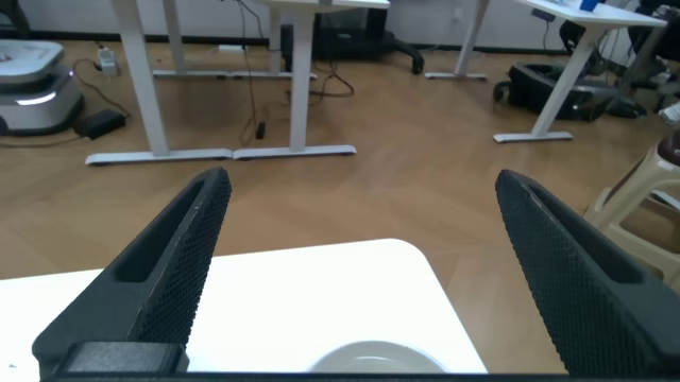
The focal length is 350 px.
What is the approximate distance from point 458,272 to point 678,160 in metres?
0.782

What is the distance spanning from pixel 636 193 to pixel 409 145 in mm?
984

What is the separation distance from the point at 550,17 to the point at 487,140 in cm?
67.8

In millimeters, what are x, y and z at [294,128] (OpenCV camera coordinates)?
(-193, -298, 1568)

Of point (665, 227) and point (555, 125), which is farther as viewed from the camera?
point (555, 125)

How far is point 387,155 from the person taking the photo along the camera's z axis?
1775 mm

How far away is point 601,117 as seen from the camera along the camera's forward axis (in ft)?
8.265

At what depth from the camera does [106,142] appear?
5.178 feet

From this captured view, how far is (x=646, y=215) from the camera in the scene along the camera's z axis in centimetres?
153.5

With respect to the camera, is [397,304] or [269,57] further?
[269,57]

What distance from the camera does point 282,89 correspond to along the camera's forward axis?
2.236m

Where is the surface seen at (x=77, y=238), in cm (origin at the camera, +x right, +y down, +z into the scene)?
(-87.8, 14.8, 115.1)

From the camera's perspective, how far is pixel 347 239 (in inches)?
50.85

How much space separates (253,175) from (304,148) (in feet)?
0.942

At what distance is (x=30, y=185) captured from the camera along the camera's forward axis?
131.4cm

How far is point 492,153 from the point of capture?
192.2 cm

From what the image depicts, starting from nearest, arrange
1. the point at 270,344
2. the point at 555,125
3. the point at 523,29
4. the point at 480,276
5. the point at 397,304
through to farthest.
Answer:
the point at 270,344 < the point at 397,304 < the point at 480,276 < the point at 555,125 < the point at 523,29

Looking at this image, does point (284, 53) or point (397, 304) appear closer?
point (397, 304)

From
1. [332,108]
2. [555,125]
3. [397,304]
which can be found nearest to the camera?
[397,304]

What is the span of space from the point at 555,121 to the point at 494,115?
435 millimetres

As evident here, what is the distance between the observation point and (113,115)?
5.436 ft

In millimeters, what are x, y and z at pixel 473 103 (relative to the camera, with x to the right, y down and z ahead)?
(963, -645, 2432)

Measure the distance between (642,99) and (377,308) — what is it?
3742mm
